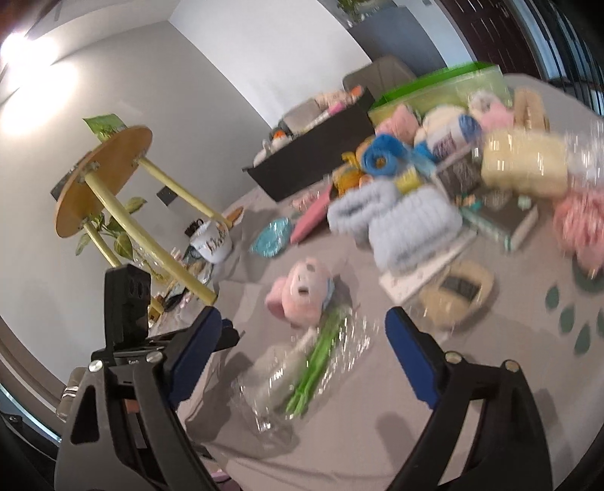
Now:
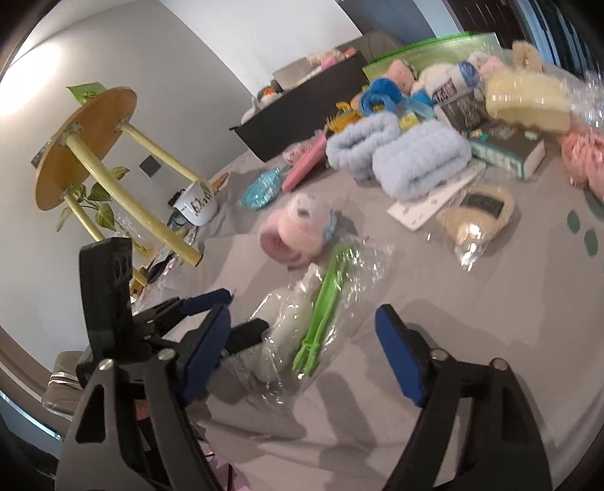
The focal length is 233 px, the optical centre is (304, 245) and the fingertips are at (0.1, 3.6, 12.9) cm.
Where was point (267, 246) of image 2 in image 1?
[273, 311]
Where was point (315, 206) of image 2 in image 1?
[314, 280]
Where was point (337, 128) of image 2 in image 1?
[341, 184]
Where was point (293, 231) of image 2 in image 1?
[293, 304]
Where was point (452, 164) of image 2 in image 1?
[441, 238]
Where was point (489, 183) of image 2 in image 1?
[472, 260]
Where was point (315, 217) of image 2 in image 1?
[313, 293]
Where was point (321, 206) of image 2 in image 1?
[320, 278]
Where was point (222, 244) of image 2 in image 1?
[235, 290]
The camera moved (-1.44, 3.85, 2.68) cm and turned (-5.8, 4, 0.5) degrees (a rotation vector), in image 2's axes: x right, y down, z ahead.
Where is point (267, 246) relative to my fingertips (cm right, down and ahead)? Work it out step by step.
In image 1: (273, 311)
Lens distortion: small
With the camera's turn undone = (273, 311) rotated by (5.8, -4, -0.5) degrees = (258, 287)
Shift in y = 287 - 246 = 41 px
Pixels from centre = 287 - 245 = 42 px
Depth = (focal length * move down - pixels from centre * move ahead) / shift = (233 * 3.85 - 42 * 2.68) / 41 = (897.05 - 112.56) / 41 = 784.49 / 41 = 19.1 cm
Right of the camera = (x - centre x) * depth / focal length = (267 - 304) * 19.1 / 233 = -3.0 cm
Down from the camera = (y - centre y) * depth / focal length = (246 - 245) * 19.1 / 233 = 0.1 cm
From the fingertips = (right, down, depth) - fingertips = (-3.0, 0.1, 19.1) - (0.1, 3.6, 12.9) = (-3.1, -3.5, 6.2) cm
Would closing now pinch that exact spot? no
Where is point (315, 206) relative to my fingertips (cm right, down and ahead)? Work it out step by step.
In image 1: (314, 280)
Lens distortion: small
With the camera's turn undone = (314, 280) rotated by (5.8, -4, -0.5) degrees = (298, 256)
Shift in y = 256 - 206 = 50 px
Pixels from centre = 256 - 245 = 11 px
Depth = (focal length * move down - pixels from centre * move ahead) / shift = (233 * 3.85 - 11 * 2.68) / 50 = (897.05 - 29.48) / 50 = 867.57 / 50 = 17.4 cm
Right of the camera = (x - centre x) * depth / focal length = (315 - 304) * 17.4 / 233 = 0.8 cm
Down from the camera = (y - centre y) * depth / focal length = (206 - 245) * 17.4 / 233 = -2.9 cm
From the fingertips = (right, down, depth) - fingertips = (0.8, -2.9, 17.4) - (0.1, 3.6, 12.9) = (0.7, -6.5, 4.5) cm
Would closing now pinch that exact spot? no
